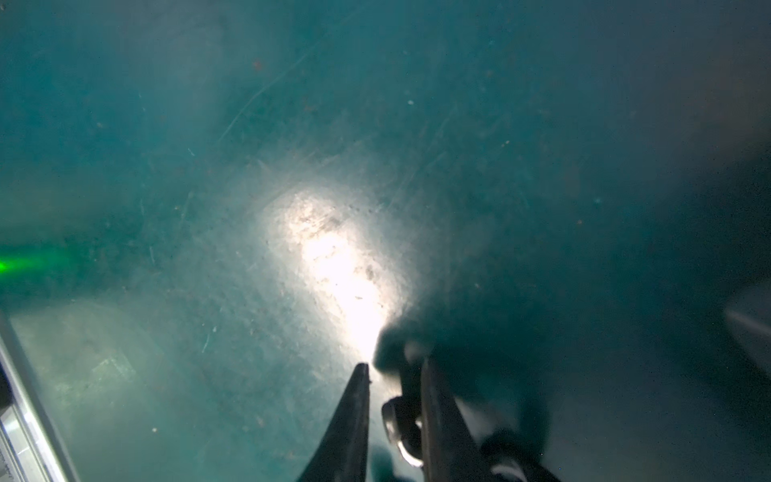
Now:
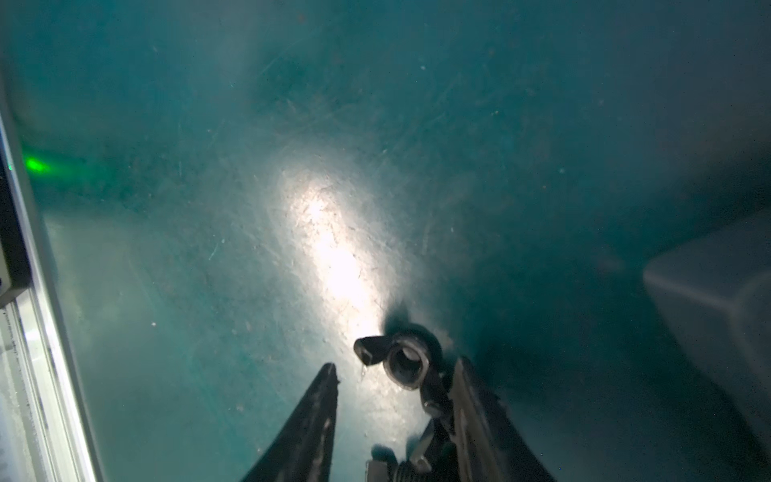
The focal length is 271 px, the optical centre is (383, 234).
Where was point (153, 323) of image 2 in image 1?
[154, 428]
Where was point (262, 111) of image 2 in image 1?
[232, 178]
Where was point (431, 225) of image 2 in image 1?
[451, 283]
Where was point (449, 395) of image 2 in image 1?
moved
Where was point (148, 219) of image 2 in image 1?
[127, 314]
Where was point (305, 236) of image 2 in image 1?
[307, 313]
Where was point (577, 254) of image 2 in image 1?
[632, 295]
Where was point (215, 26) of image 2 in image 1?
[162, 89]
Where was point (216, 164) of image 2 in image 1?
[191, 245]
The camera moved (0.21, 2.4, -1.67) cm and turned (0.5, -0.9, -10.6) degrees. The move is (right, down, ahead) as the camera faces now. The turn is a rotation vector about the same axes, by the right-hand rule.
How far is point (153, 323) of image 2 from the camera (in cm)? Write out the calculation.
In image 1: (154, 428)
Lens distortion: small, but non-square pixels can throw off triangulation
Depth: about 16.2 cm
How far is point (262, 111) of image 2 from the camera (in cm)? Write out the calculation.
In image 1: (232, 178)
Lens distortion: small, but non-square pixels can throw off triangulation
Depth: about 13.4 cm
